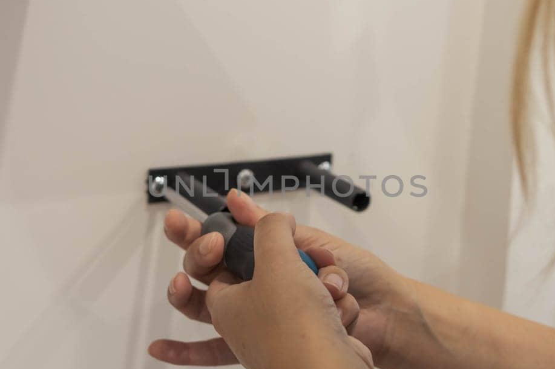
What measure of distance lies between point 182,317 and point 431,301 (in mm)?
237

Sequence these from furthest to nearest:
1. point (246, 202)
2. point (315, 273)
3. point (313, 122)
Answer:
1. point (313, 122)
2. point (246, 202)
3. point (315, 273)

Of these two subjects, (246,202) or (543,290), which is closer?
(246,202)

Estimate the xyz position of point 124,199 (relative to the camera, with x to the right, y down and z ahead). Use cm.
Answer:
(-13, 1, 76)

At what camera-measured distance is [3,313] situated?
0.73m

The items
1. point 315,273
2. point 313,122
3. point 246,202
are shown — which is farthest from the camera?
point 313,122

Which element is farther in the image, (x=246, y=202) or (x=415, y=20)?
(x=415, y=20)

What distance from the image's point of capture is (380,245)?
0.90m

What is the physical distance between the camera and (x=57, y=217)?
0.73 meters

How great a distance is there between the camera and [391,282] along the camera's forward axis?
683 mm

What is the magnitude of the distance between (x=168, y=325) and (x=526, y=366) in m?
0.31

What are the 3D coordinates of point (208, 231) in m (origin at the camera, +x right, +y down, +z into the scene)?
(-0.05, 0.03, 0.63)

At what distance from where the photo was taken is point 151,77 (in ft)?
2.42

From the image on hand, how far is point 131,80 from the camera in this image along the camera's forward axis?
729 millimetres

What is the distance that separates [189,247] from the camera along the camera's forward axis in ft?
2.13

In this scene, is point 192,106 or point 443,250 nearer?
point 192,106

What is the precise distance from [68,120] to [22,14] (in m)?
0.09

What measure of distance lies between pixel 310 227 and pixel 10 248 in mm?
238

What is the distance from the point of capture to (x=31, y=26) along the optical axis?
681 millimetres

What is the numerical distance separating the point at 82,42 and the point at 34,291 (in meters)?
0.21

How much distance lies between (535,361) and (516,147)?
306mm

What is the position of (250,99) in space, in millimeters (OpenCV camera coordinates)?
(-23, -74, 787)

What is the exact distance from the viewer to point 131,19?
0.71 meters
